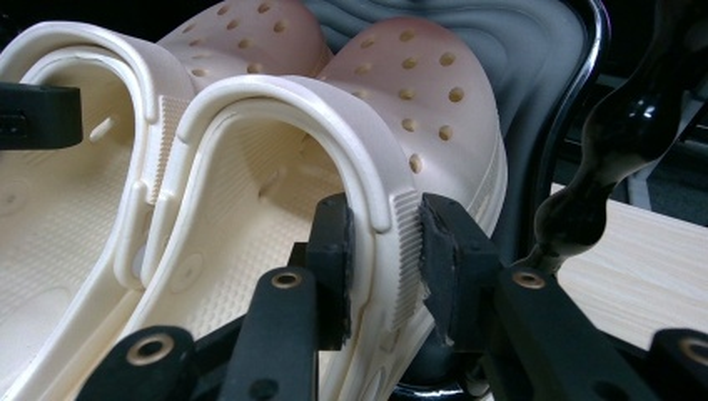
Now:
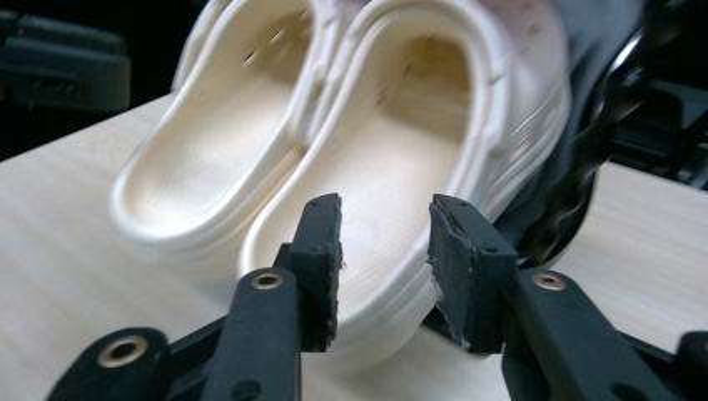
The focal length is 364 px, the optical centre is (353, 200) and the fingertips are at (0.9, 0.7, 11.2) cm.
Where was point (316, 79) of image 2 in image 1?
[142, 200]
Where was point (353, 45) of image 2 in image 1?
[186, 153]
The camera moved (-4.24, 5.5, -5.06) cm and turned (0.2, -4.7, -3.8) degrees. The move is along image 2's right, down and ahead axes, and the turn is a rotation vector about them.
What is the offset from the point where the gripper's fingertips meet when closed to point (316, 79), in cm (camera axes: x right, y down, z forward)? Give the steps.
Match in image 1: (142, 200)
Lens distortion: small
Without the rotation = (142, 200) rotated by (-0.2, 4.7, 3.8) degrees = (181, 189)
Shift in x = 181 − 316 = -135 px
Pixels from centre = 181 − 353 = -172 px
Depth = (focal length × move right − pixels from centre × move ahead) ÷ shift = (364 × (-4.24) − (-172) × (-5.06)) ÷ (-135) = (-1543.36 − 870.32) ÷ (-135) = -2413.68 ÷ (-135) = 17.9 cm
Right of the camera = (x − centre x) × depth ÷ focal length = (316 − 353) × 17.9 ÷ 364 = -1.8 cm
Down from the camera = (y − centre y) × depth ÷ focal length = (79 − 200) × 17.9 ÷ 364 = -6.0 cm
Offset = (right, down, depth) − fingertips = (-1.8, -6.0, 17.9) − (0.9, 0.7, 11.2) = (-2.7, -6.7, 6.7) cm
If I closed now, would that point be between the fingertips? no
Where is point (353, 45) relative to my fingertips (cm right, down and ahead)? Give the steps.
Match in image 1: (186, 153)
Lens distortion: small
Without the rotation = (186, 153) rotated by (-0.2, 4.7, 3.8) degrees = (224, 146)
Shift in x = 224 − 353 = -129 px
Pixels from centre = 224 − 353 = -129 px
Depth = (focal length × move right − pixels from centre × move ahead) ÷ shift = (364 × (-4.24) − (-129) × (-5.06)) ÷ (-129) = (-1543.36 − 652.74) ÷ (-129) = -2196.1 ÷ (-129) = 17.0 cm
Right of the camera = (x − centre x) × depth ÷ focal length = (353 − 353) × 17.0 ÷ 364 = 0.0 cm
Down from the camera = (y − centre y) × depth ÷ focal length = (45 − 200) × 17.0 ÷ 364 = -7.2 cm
Offset = (right, down, depth) − fingertips = (0.0, -7.2, 17.0) − (0.9, 0.7, 11.2) = (-0.9, -7.9, 5.8) cm
If I closed now, would that point be between the fingertips? no
